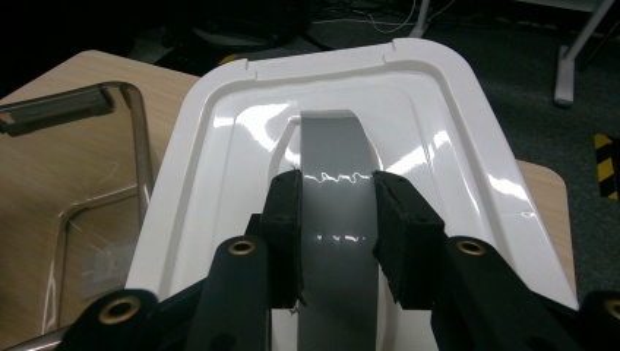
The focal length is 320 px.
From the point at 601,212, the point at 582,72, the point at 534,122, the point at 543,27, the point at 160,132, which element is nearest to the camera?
the point at 160,132

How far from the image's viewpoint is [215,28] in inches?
71.01

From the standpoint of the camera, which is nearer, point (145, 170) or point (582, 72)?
point (145, 170)

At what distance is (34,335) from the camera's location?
282mm

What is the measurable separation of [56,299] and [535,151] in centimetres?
151.6

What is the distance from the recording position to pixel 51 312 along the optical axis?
11.56 inches

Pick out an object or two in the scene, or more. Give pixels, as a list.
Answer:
- grey handle (332, 142)

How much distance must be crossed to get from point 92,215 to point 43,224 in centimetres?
5.3

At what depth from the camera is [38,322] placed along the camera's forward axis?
28.8cm

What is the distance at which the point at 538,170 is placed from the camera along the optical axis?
0.391m

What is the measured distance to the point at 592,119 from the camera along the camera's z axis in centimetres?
137.4

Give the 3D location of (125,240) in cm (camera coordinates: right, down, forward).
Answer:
(-19.7, 7.0, 33.9)

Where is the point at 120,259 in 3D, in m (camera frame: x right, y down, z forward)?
(-0.194, 0.087, 0.325)

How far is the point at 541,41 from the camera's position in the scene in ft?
5.856

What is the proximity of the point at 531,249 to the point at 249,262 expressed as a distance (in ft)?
0.334

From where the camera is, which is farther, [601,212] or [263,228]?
[601,212]

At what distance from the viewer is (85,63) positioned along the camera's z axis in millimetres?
562

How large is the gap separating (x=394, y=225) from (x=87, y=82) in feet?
2.011
